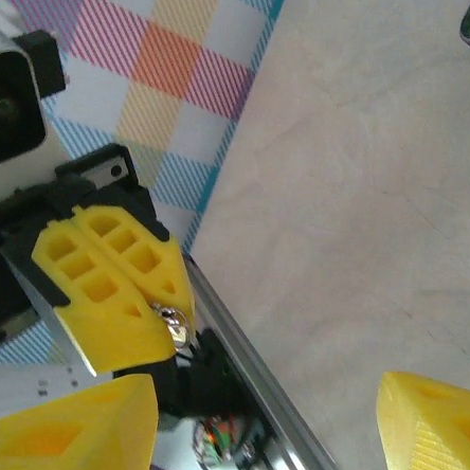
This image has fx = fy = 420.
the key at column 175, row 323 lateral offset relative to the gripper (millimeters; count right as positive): -31
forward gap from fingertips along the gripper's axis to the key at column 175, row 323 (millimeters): 48
